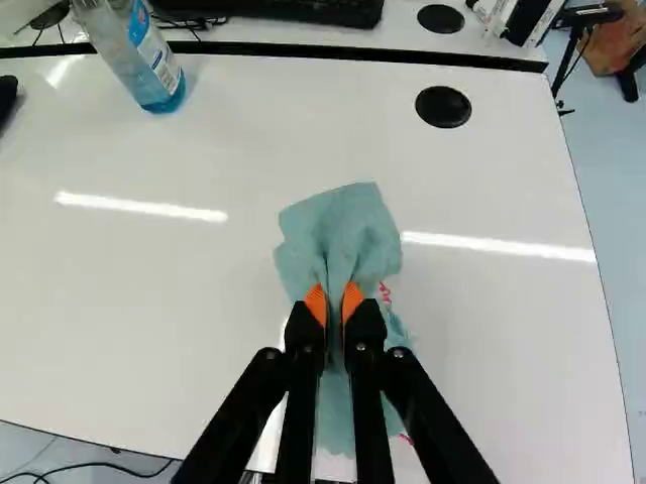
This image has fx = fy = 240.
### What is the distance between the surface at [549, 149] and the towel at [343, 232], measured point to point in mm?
407 mm.

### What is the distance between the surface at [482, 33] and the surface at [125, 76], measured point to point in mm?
595 mm.

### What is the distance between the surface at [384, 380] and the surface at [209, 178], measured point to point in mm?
350 mm.

